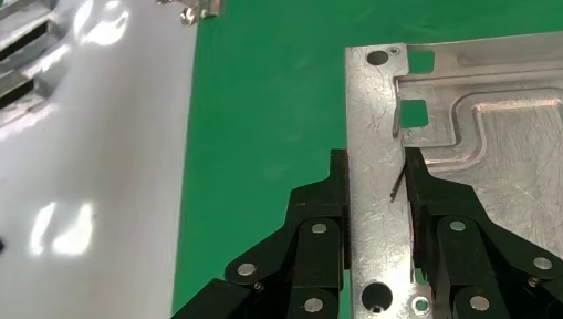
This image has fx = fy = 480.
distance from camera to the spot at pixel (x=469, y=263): 4.0 inches
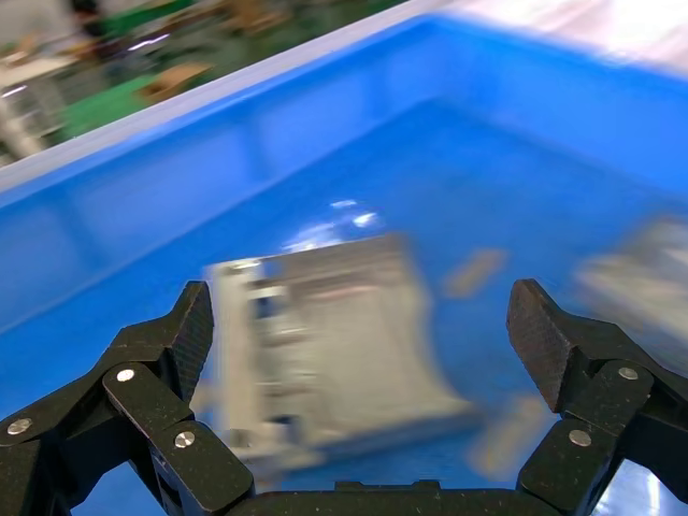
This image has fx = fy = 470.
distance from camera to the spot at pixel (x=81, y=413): 3.9 inches
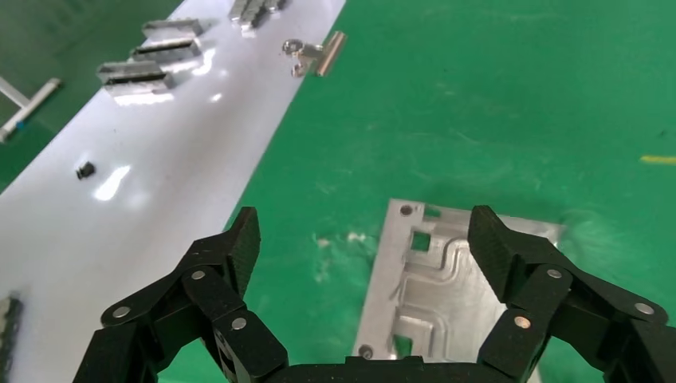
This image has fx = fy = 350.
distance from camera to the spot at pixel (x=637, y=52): 12.5 inches
